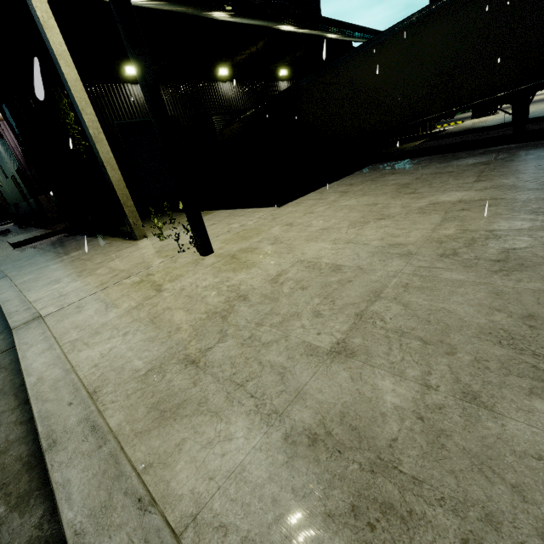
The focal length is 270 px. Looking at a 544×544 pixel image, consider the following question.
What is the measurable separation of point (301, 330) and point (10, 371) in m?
3.27

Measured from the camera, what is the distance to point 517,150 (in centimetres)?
656

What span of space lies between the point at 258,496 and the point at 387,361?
3.38ft

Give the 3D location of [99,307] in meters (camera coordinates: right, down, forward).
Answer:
(-2.25, 0.46, 3.55)

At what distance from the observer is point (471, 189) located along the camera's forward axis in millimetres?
4602

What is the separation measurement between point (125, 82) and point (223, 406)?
1430 centimetres

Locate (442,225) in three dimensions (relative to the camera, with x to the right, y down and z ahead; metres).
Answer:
(2.18, -0.59, 3.47)

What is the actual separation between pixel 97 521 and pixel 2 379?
8.65ft

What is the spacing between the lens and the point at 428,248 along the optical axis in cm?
298

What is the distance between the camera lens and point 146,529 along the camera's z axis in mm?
1165

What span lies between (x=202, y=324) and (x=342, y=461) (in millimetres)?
1718

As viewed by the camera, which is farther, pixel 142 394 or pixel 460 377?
pixel 142 394

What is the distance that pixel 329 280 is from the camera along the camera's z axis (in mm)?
2842

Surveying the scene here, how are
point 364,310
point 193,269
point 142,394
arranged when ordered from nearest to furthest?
point 142,394
point 364,310
point 193,269

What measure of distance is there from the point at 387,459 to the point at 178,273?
11.6 feet

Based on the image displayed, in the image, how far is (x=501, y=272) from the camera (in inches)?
90.4

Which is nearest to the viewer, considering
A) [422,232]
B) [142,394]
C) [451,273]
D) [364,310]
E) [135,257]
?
[142,394]

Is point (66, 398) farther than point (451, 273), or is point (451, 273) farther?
point (451, 273)

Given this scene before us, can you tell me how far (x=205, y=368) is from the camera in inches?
80.1

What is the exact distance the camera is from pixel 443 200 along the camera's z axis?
14.4 feet

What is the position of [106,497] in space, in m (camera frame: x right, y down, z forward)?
(-0.80, 1.10, 1.32)

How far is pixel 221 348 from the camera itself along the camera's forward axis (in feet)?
7.23

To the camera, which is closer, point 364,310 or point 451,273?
point 364,310
